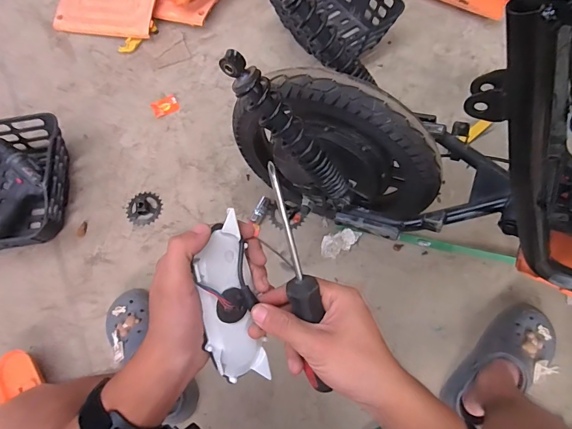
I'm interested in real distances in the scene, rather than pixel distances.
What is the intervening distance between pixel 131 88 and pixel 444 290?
1006mm

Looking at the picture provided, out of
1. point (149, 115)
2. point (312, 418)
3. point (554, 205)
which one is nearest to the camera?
point (554, 205)

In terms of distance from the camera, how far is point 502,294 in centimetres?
81.0

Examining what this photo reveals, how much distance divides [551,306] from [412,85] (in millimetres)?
653

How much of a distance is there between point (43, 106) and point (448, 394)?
127.0 cm

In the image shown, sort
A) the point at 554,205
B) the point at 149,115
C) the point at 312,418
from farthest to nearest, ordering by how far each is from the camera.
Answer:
the point at 149,115 → the point at 312,418 → the point at 554,205

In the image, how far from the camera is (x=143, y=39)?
1.163 m

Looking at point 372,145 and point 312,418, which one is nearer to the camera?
point 372,145

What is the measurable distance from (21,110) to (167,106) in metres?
0.438

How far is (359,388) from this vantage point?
0.270 metres

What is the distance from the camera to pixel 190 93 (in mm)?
1063

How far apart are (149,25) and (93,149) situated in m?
0.447

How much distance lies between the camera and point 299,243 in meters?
0.873

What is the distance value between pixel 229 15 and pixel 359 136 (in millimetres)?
848

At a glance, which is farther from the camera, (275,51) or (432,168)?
(275,51)

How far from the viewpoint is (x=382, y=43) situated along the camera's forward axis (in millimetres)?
1110

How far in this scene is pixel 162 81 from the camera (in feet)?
3.558

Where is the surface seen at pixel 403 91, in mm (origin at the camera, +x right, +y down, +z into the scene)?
(333, -347, 1044)

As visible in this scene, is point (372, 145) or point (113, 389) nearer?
point (113, 389)

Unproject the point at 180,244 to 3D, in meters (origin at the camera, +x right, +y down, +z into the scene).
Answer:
(-0.079, 0.023, 0.274)

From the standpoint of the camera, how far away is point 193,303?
279 mm

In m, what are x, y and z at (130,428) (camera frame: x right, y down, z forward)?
(-0.116, 0.160, 0.276)

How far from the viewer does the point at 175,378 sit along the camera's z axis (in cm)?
28.8
